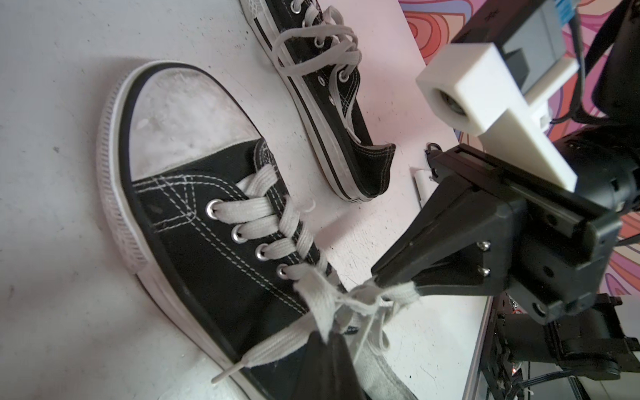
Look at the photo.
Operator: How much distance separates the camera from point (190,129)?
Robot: 125 millimetres.
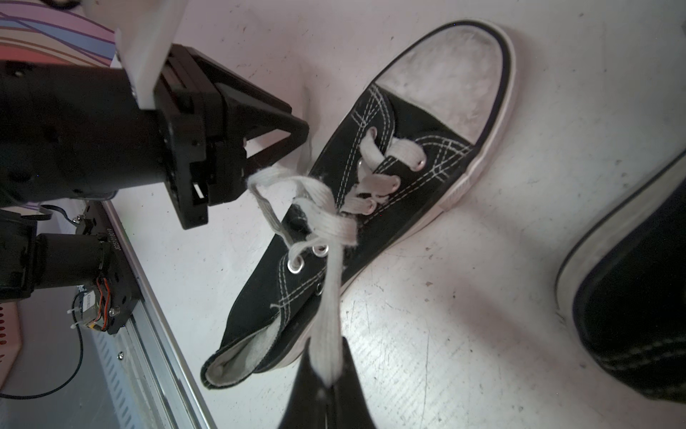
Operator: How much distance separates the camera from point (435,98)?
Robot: 133 millimetres.
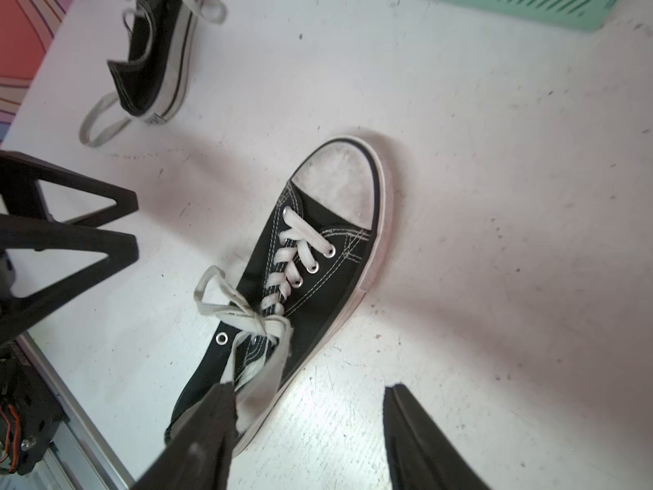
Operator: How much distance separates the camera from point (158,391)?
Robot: 243 millimetres.
